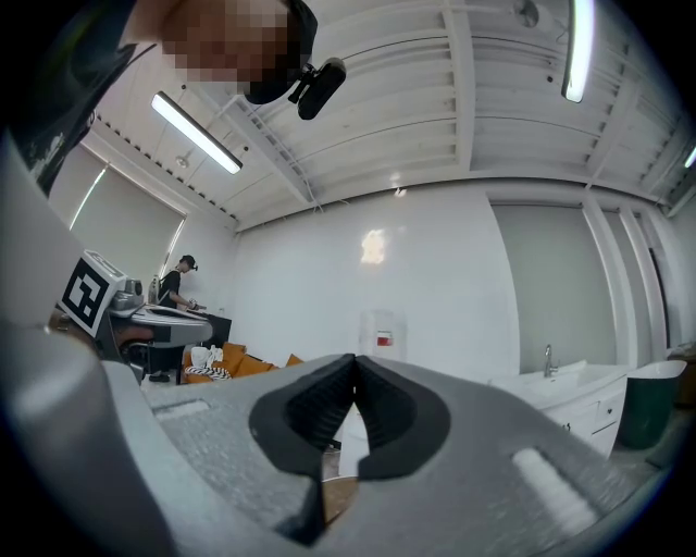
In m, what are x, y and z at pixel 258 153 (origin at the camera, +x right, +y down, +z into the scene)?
(-1.001, -1.308, 1.416)

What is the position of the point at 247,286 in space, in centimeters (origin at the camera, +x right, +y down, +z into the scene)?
(-161.1, 19.4, 232.9)

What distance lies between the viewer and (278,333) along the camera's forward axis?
1.783 meters

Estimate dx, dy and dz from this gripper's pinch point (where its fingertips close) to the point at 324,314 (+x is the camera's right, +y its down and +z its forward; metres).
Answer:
(-0.257, 0.363, 1.537)

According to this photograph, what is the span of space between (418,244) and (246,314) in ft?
7.942

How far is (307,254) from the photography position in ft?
6.706

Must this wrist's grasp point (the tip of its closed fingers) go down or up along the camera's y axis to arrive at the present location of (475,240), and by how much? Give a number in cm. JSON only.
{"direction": "up", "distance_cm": 36.5}

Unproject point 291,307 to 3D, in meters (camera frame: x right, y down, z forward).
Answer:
(-0.682, 0.386, 1.840)

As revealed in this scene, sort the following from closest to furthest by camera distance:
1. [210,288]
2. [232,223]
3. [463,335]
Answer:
[463,335]
[210,288]
[232,223]

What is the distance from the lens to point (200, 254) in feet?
7.721

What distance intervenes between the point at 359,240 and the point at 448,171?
1.299m

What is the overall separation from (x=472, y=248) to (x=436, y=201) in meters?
0.661

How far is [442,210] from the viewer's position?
1552 millimetres

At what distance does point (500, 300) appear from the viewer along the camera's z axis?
107.1 centimetres

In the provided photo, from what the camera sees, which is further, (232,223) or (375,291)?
(232,223)

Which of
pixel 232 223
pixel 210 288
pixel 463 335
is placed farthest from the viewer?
pixel 232 223

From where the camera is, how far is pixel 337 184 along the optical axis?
2036 millimetres

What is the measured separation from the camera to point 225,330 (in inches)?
84.63

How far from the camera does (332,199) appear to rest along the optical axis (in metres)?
2.061

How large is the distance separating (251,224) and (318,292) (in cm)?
207.0

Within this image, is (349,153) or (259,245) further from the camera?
(259,245)

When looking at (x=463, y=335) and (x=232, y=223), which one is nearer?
(x=463, y=335)

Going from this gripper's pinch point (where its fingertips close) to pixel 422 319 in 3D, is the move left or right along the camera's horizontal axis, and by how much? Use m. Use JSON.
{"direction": "right", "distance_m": 0.608}

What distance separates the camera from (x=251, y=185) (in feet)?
6.771

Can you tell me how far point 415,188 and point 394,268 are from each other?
106.1cm

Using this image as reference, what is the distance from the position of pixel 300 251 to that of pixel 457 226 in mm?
1846

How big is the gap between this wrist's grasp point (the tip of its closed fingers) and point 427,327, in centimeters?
136.3
